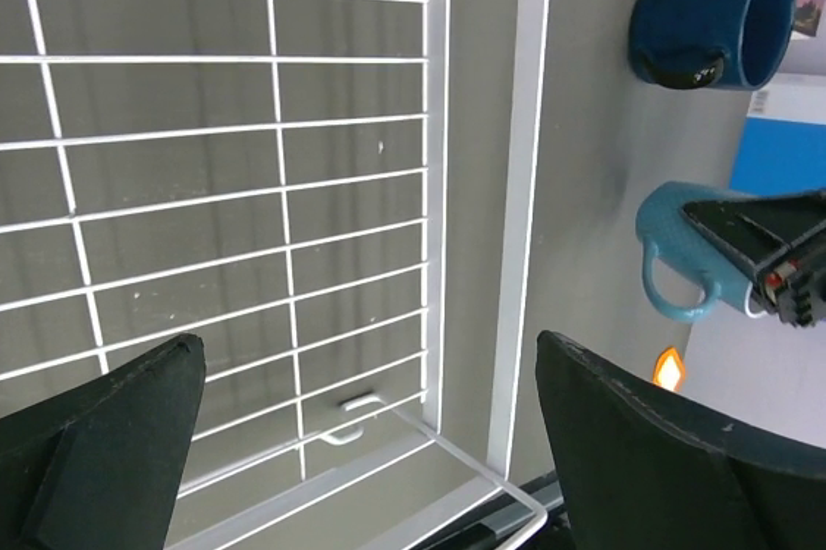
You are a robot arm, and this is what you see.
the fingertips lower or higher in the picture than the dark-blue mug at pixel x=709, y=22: Lower
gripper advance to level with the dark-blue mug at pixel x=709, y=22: 31.3 centimetres
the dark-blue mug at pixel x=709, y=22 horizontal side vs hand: Right
